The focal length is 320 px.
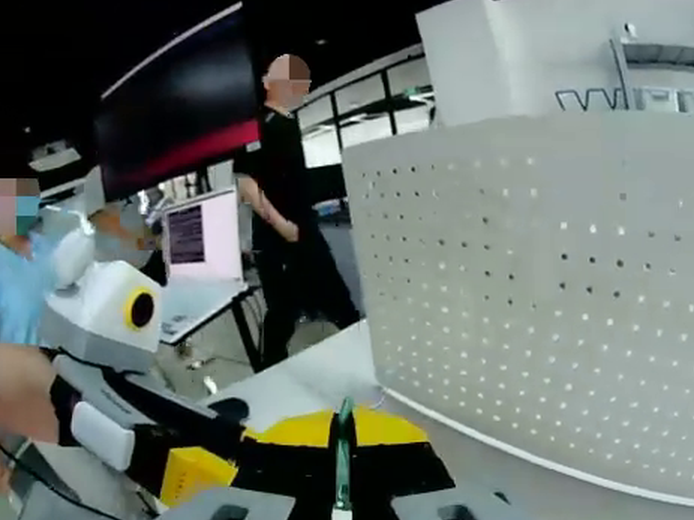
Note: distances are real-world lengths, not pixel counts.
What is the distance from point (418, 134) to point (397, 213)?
0.095m

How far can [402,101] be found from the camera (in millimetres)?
3606

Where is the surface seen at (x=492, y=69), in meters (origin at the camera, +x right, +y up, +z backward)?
(1.184, 1.543, -2.039)

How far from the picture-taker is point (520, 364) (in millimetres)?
277

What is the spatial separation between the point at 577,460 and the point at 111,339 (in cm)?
44.1

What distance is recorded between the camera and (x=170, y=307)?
2.278 feet

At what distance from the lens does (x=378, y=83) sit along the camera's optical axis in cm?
377.3

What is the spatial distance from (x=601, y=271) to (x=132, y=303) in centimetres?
33.3

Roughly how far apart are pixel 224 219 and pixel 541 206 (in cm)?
70.2

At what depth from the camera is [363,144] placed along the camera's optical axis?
1.182 feet

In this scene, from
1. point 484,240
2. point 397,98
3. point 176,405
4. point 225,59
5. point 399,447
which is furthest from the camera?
point 397,98

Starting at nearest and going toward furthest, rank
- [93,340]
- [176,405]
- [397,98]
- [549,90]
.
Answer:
[93,340] → [176,405] → [549,90] → [397,98]

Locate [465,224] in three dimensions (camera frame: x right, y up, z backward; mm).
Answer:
(114, 35, -289)

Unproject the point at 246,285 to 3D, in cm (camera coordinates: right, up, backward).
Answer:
(-24.6, -6.2, -75.0)

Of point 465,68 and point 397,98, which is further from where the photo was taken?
point 397,98

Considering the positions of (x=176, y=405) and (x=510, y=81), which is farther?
(x=510, y=81)

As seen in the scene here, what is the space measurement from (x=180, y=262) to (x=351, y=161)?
68.7 cm

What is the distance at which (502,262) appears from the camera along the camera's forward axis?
269mm

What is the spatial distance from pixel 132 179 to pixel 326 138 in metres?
4.538

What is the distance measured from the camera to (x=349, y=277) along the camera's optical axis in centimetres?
249.7

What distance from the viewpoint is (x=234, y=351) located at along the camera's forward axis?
2377 millimetres

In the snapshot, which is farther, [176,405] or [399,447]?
[176,405]

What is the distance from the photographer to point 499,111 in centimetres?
213.7
